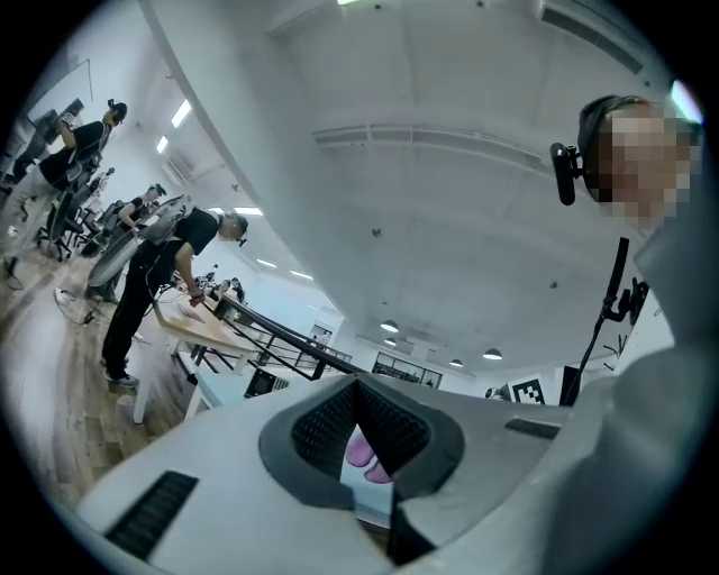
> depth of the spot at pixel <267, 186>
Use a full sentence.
As far as I can tell, the spot at pixel <267, 186> is 1.77m from the camera.
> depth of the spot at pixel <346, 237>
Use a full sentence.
The range from the camera to the spot at pixel <346, 237> is 3.82m.
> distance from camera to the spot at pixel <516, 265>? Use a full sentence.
The estimated depth of the spot at pixel <516, 265> from the camera is 2.56m.
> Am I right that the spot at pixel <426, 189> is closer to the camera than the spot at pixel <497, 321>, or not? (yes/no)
Yes.
